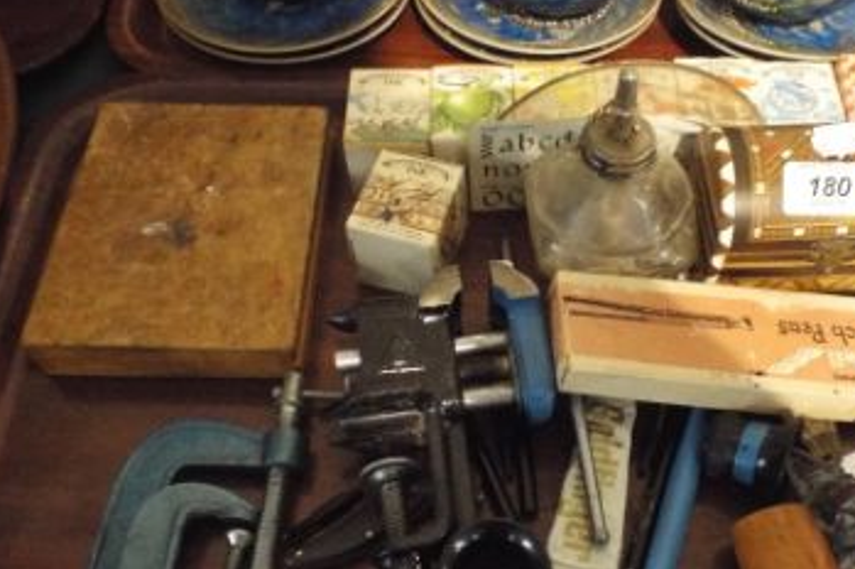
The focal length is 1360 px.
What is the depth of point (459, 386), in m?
0.587
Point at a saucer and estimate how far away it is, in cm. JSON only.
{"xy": [829, 33], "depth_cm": 74.9}
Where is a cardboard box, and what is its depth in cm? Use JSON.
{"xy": [738, 347], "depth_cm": 60.5}
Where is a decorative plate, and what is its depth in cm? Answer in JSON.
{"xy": [273, 15], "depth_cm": 74.3}
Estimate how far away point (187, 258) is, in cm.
63.8
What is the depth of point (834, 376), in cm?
60.2
